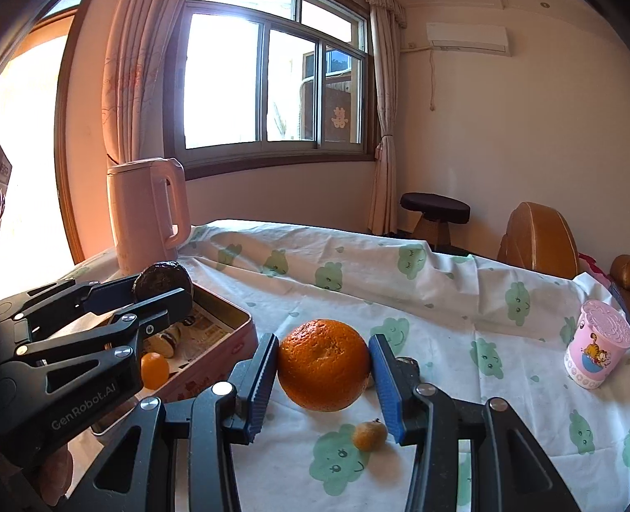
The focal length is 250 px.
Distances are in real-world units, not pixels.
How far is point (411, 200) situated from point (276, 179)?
3.493 ft

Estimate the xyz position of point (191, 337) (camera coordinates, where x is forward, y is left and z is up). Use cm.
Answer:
(26.9, 15.1, -9.6)

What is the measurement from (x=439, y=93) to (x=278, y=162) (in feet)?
5.700

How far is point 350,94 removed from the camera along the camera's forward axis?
1.925 m

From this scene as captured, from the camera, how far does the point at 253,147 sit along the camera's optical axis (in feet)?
4.509

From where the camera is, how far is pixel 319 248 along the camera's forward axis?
0.397 m

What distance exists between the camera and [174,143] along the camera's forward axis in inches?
38.85

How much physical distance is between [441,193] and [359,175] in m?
0.828

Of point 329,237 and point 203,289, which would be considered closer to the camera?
point 203,289

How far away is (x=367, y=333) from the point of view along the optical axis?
0.930 ft

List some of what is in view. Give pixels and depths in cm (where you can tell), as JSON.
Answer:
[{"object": "pink cartoon cup", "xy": [598, 345]}, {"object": "tin", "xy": [232, 316], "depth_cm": 27.0}]

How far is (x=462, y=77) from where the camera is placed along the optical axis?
1.608 metres

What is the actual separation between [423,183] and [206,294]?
243.0 cm

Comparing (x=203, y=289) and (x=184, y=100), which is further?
(x=184, y=100)

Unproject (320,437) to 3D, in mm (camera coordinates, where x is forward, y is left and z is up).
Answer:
(166, -3, -145)

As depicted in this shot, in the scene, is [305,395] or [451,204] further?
[451,204]

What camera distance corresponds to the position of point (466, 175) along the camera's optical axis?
194.7 centimetres

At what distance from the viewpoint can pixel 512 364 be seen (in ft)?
0.697
